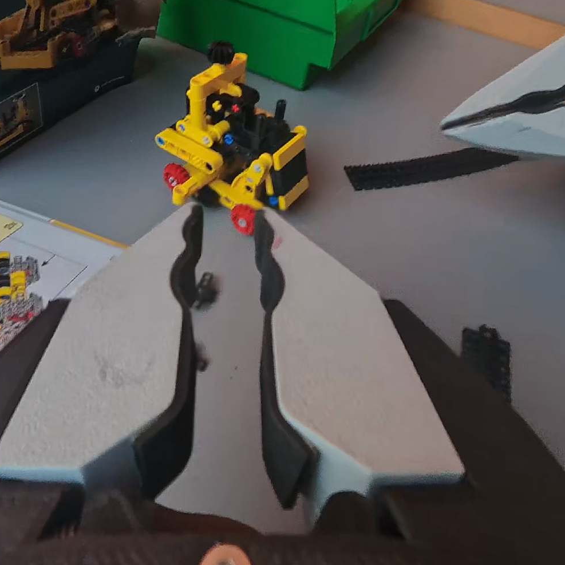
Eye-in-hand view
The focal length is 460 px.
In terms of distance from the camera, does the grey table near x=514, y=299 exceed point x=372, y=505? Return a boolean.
True

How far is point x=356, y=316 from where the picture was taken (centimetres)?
Roughly 9.4 centimetres.

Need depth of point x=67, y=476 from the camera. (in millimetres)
Looks like 62 millimetres.

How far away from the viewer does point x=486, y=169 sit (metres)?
Close to 0.315 metres.

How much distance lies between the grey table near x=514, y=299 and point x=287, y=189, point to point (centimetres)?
Around 12.8 centimetres, point to point.

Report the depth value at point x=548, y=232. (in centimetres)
28.7 centimetres or so.

